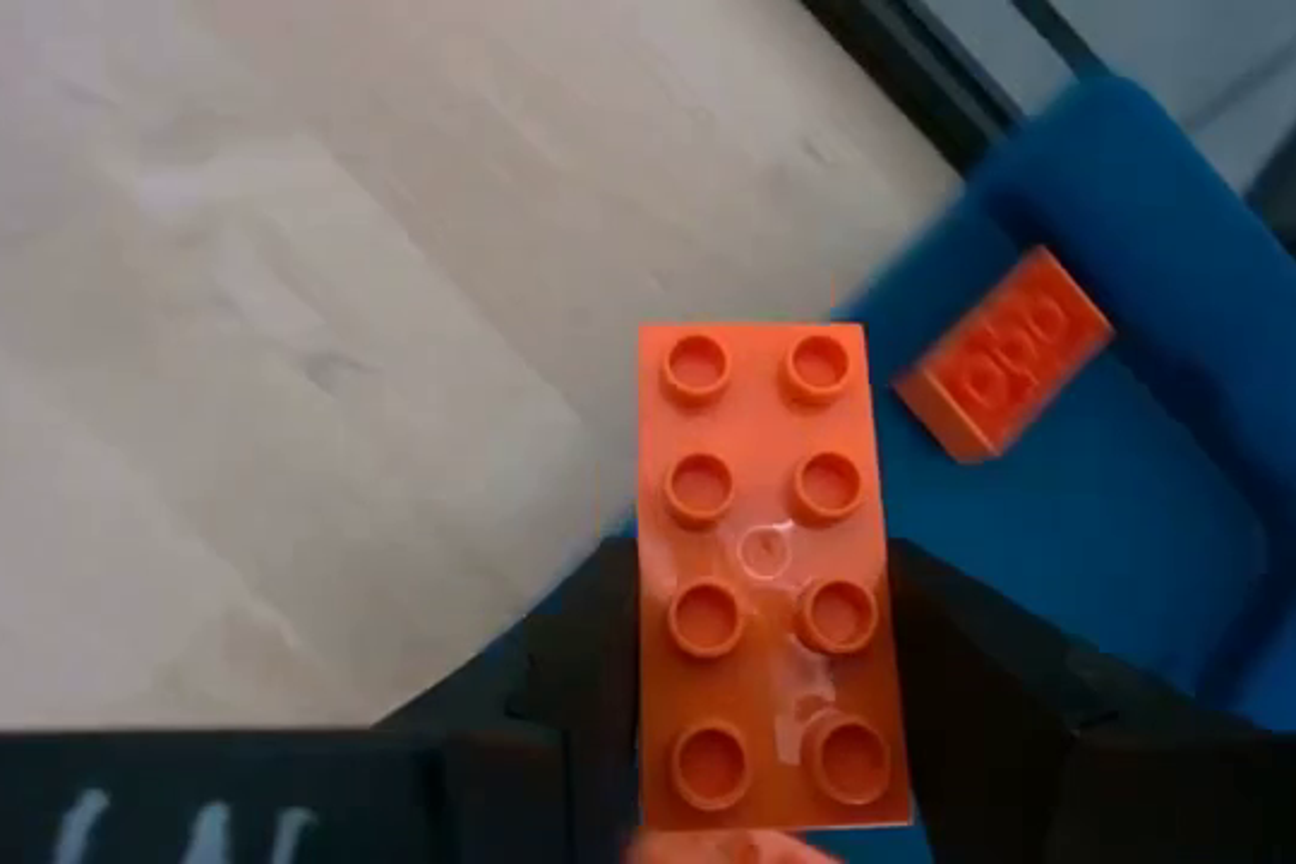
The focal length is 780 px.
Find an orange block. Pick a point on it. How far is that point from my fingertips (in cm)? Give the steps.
Where the fingertips would meet: pixel (756, 567), depth ≈ 10.9 cm
Orange block: pixel (769, 692), depth ≈ 8.7 cm
Ahead = object depth - fingertip depth = 8.7 - 10.9 = -2.2 cm
Right of the fingertips ≈ -0.1 cm
Down from the fingertips ≈ 1.1 cm
Straight-line distance = √(ahead² + right² + down²) = √((-2.2)² + (-0.1)² + 1.1²) = 2.5 cm
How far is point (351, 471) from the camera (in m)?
0.205
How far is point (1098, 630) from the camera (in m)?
0.245
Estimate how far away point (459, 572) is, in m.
0.207
